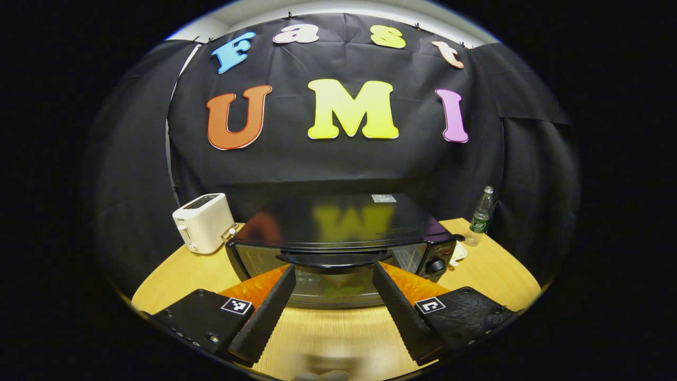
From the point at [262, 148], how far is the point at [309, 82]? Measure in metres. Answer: Approx. 0.332 metres
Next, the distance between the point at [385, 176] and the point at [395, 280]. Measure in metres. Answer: Approx. 0.514 metres
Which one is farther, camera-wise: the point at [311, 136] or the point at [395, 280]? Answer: The point at [311, 136]
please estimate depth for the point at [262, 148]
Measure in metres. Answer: Approx. 0.530 metres
